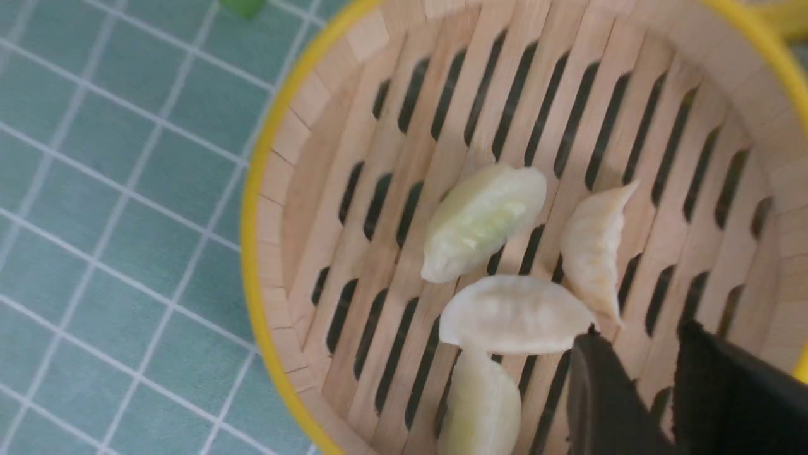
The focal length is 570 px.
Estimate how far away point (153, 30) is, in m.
0.30
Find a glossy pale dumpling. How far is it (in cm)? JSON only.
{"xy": [483, 402], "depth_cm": 22.4}
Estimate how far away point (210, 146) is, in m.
0.29
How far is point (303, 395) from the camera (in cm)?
22.6
